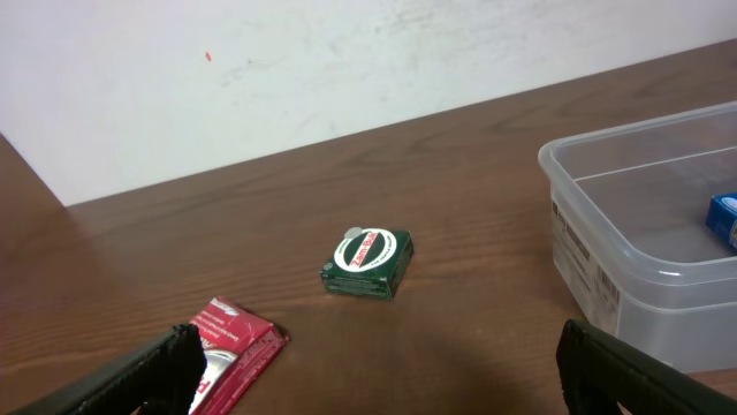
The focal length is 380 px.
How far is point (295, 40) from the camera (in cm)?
53.1
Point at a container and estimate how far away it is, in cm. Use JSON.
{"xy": [638, 173], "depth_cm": 27.1}
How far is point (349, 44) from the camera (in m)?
0.536
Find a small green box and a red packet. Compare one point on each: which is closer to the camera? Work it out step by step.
Small green box: pixel (364, 269), depth: about 31.1 cm
Red packet: pixel (244, 341), depth: about 26.8 cm
Depths: 26.8 < 31.1
Answer: red packet
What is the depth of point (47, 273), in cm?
48.2
